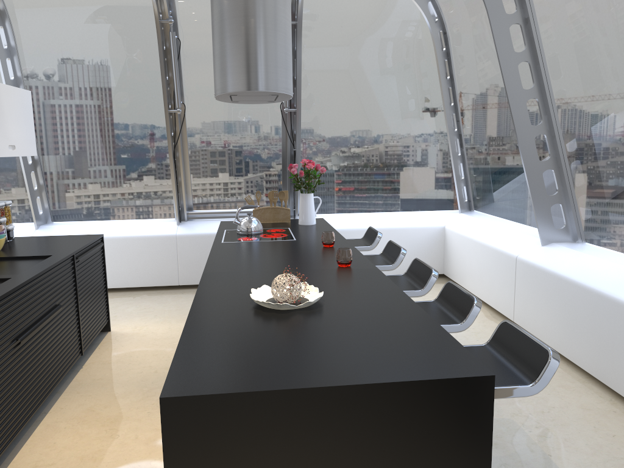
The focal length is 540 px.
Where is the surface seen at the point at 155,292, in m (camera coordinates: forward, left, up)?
(5.97, 1.73, -0.64)

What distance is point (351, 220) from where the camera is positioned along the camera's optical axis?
635 cm

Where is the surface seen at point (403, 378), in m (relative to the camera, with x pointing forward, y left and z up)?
(1.65, -0.28, -0.44)

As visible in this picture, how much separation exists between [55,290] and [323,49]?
3752 mm

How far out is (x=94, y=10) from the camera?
533 cm

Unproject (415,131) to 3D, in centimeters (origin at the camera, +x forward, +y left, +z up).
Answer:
(630, -121, 120)

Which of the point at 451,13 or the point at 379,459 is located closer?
the point at 379,459

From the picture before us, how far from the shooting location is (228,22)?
3.68m

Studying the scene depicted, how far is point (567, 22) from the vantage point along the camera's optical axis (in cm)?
378

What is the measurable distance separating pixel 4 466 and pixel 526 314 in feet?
12.2

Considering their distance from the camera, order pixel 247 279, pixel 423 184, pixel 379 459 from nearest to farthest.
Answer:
1. pixel 379 459
2. pixel 247 279
3. pixel 423 184

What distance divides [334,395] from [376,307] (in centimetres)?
81

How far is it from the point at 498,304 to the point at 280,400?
378 cm

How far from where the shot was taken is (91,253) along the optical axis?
423cm

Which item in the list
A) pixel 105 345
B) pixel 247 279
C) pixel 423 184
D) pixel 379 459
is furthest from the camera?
pixel 423 184

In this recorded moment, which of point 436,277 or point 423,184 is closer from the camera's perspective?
point 436,277

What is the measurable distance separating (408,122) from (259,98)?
2535 mm

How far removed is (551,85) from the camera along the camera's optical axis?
421 cm

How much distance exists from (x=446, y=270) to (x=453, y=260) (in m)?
0.24

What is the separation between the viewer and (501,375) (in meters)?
1.93

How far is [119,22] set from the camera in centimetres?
543

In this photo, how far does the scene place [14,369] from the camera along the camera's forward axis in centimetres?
282
